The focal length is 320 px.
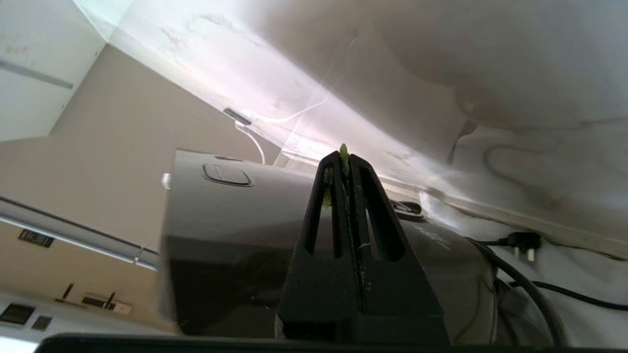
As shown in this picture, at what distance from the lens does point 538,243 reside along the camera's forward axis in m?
0.355

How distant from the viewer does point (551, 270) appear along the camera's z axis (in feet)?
1.099

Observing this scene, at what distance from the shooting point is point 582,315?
299 millimetres
